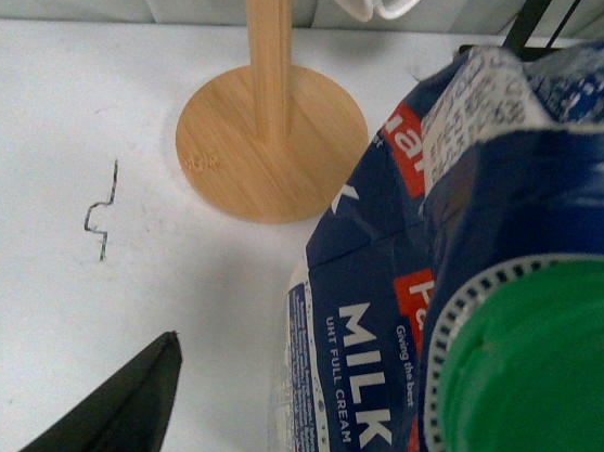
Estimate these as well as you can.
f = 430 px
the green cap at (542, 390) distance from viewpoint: 3.8 cm
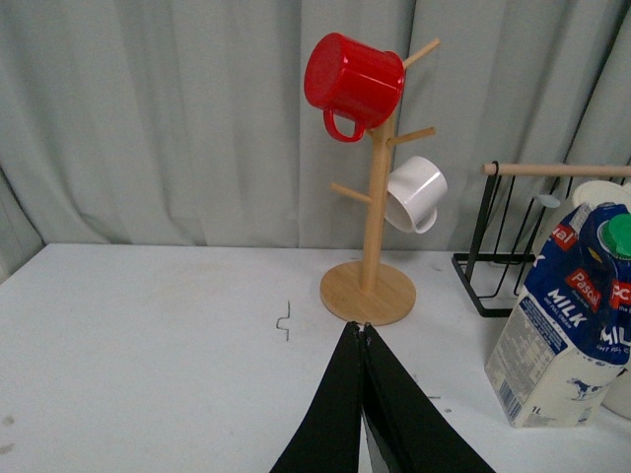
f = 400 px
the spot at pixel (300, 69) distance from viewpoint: 46.7 cm
